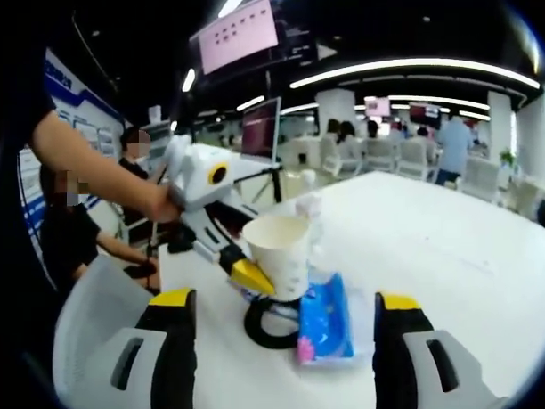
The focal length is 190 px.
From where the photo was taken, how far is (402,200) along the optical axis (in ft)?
1.975

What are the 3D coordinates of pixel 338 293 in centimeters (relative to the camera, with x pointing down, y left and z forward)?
(12.1, -9.0, 22.5)

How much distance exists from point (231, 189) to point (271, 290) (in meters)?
0.142

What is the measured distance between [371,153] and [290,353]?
2.894 metres

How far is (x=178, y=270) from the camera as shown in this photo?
40.3cm

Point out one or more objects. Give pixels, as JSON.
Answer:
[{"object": "black ring", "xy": [272, 323]}]

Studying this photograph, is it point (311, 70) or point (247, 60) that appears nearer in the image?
point (247, 60)

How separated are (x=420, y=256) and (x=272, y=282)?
37.2cm

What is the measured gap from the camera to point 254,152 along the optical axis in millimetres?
779

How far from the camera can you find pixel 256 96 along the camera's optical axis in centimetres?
466.1

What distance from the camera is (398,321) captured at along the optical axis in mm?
56

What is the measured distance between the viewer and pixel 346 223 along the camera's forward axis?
1.705 ft

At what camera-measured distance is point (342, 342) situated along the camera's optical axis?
0.171 metres

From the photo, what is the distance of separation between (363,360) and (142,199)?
37.4cm

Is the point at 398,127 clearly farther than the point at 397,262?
Yes

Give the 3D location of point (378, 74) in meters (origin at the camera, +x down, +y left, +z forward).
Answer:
(-3.534, -2.760, 3.562)

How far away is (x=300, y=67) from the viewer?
367.9 cm

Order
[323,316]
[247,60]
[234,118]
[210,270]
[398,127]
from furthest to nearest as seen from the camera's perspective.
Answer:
[234,118] > [398,127] > [247,60] > [210,270] > [323,316]
